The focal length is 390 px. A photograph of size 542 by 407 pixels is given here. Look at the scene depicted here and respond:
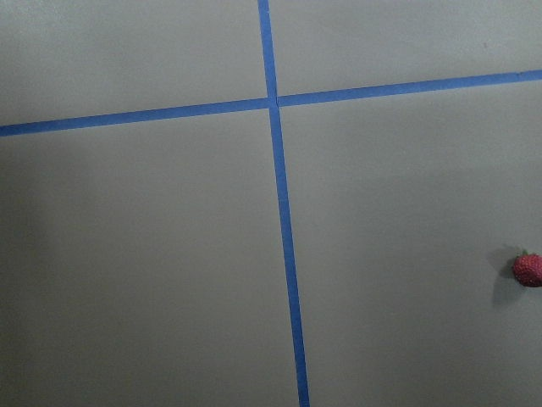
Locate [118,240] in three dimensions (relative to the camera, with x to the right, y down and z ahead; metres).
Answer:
(-0.145, 0.033, 0.373)

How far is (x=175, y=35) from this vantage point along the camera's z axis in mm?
367

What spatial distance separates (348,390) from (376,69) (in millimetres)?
306

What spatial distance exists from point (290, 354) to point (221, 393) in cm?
7.6

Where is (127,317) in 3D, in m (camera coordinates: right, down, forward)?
(-0.137, 0.106, 0.376)

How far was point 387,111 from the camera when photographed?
0.370m

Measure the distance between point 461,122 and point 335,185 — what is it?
132mm

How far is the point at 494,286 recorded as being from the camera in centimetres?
37.6

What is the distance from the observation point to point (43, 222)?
0.372m

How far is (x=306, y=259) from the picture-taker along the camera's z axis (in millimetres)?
374

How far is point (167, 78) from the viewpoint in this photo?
1.207 feet

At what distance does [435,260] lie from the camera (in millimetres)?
375

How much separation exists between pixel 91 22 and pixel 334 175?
268 millimetres

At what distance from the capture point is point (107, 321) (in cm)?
37.6

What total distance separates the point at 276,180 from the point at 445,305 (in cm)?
20.1

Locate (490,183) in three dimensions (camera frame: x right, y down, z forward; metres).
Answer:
(0.208, -0.021, 0.373)

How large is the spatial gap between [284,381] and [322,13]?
1.146 ft

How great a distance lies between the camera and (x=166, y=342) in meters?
0.377
